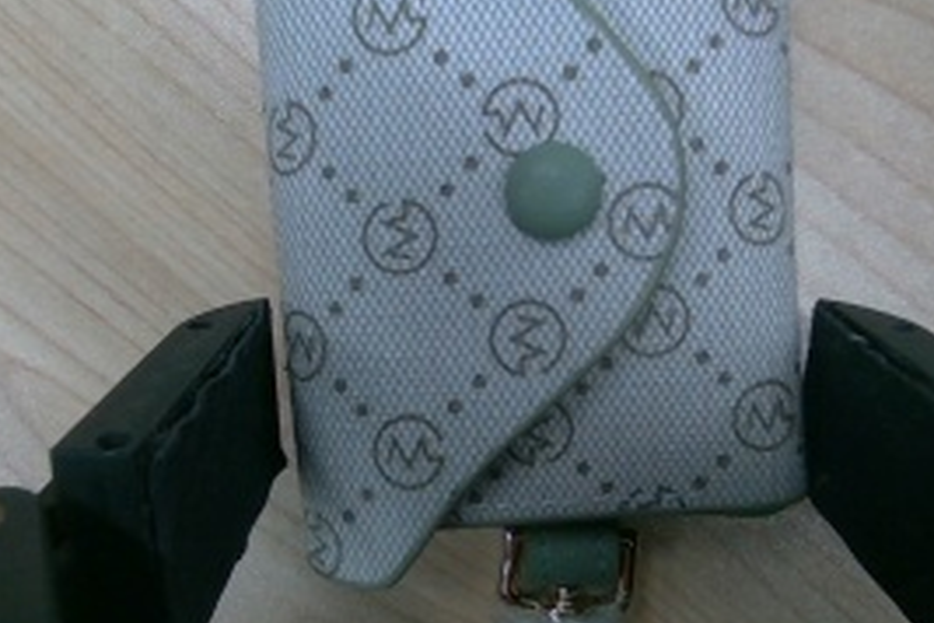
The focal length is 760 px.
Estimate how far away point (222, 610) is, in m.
0.113
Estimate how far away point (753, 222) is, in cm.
8.4
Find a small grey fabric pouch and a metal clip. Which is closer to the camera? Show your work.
Small grey fabric pouch: at (529, 194), depth ≈ 7.9 cm
Metal clip: at (564, 579), depth ≈ 9.9 cm
Compare the depths: 7.9 < 9.9
Answer: small grey fabric pouch
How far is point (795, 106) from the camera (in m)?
0.104
